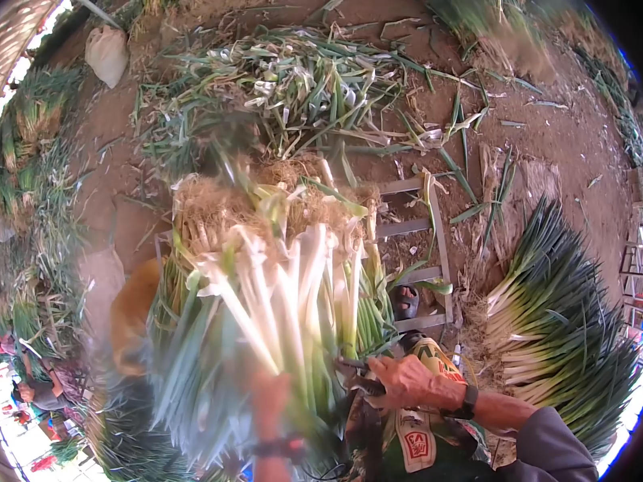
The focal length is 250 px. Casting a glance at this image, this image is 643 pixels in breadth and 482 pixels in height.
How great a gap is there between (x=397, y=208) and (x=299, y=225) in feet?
2.260

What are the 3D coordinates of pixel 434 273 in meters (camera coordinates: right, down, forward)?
(0.404, 0.111, 0.817)

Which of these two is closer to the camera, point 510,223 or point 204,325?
point 204,325

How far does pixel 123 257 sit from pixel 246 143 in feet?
3.665

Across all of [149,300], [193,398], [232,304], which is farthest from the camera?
[149,300]

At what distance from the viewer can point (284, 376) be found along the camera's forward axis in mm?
450

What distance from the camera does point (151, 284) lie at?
944 mm

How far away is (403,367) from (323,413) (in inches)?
10.70

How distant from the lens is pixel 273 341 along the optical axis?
1.507 feet

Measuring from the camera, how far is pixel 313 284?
545 millimetres

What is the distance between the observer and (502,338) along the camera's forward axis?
801 mm

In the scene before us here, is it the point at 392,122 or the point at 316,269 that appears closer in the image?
the point at 316,269

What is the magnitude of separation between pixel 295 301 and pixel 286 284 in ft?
0.144

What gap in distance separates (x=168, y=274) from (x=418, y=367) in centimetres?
71.0

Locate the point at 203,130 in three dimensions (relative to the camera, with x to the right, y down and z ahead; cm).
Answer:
(-56.3, -55.0, 103.1)

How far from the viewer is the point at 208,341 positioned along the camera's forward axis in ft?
1.778

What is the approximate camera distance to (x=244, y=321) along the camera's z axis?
0.444 m

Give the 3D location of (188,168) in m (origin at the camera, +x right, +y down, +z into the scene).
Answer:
(-0.678, -0.382, 1.108)

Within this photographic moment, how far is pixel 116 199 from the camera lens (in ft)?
4.094

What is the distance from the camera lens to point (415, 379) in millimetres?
359

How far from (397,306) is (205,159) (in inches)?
45.38

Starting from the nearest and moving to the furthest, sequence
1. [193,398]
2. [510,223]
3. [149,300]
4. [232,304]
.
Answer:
[232,304] → [193,398] → [149,300] → [510,223]

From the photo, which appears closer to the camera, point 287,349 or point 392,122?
point 287,349
